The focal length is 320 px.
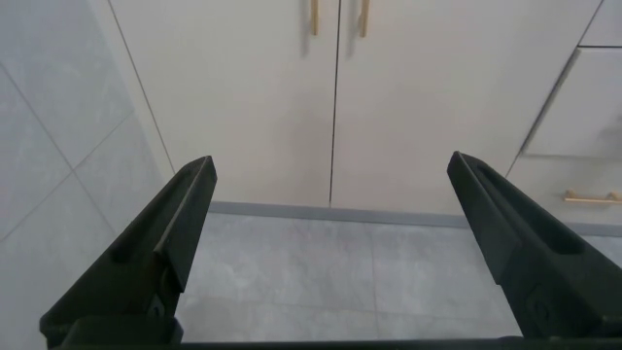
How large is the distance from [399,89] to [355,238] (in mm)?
470

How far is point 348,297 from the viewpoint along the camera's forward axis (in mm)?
803

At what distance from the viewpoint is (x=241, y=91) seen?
25.80 inches

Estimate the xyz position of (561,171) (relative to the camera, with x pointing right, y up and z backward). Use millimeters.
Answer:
(615, 15, -753)

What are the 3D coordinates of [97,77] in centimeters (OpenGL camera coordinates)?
(-39.6, 18.8, -57.9)

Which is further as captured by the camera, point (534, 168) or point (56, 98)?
point (534, 168)

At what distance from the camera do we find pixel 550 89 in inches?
23.98

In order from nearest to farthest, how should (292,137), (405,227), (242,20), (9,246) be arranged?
(9,246), (242,20), (292,137), (405,227)

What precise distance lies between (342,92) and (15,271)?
0.613 m

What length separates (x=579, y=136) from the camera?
0.682 metres

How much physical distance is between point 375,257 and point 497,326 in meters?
0.330

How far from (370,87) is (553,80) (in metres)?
0.350

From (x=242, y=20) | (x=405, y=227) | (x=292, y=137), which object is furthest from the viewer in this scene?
(x=405, y=227)

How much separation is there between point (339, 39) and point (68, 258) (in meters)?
0.614

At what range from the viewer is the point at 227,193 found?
0.865 m

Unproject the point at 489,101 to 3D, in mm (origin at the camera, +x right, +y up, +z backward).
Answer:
(367, 156, -634)

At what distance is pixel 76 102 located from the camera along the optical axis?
533 millimetres

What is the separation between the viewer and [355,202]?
0.868m

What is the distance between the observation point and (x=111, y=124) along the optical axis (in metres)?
0.623

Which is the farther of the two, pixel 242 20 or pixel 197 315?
pixel 197 315

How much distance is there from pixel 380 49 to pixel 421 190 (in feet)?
1.293

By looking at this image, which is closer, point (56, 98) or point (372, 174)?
point (56, 98)

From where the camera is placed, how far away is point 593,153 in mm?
710
